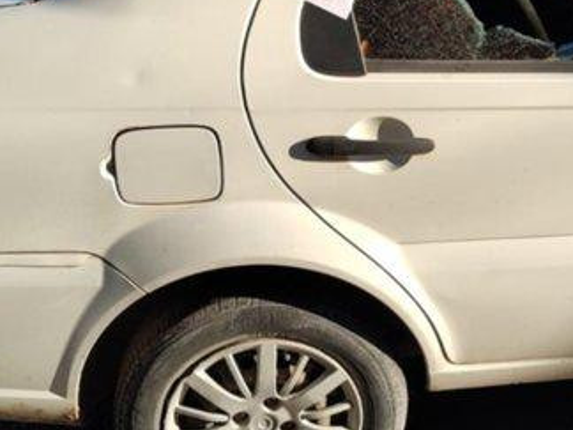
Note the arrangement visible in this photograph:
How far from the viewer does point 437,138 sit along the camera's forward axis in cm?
227

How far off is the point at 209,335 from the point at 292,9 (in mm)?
738

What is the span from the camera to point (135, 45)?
2240mm

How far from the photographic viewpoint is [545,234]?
2.38 metres

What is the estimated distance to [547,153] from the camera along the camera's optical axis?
2.31m

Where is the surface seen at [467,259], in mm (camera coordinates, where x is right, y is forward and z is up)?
(410, 2384, -100)

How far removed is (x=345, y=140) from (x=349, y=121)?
42 millimetres

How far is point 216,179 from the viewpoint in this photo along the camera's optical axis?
2265mm

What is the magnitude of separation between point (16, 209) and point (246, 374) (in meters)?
0.63

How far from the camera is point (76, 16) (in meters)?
2.28

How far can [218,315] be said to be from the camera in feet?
7.83

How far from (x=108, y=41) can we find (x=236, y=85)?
0.28 metres

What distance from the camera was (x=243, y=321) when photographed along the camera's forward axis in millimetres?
2390

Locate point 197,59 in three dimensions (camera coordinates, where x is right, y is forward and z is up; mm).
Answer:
(-185, 2234, 327)

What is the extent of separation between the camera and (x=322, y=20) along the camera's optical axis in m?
2.26

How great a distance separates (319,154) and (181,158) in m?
0.29

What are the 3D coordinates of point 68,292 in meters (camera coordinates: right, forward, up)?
(-0.46, 2.35, -0.16)

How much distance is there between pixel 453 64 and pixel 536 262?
1.63 ft
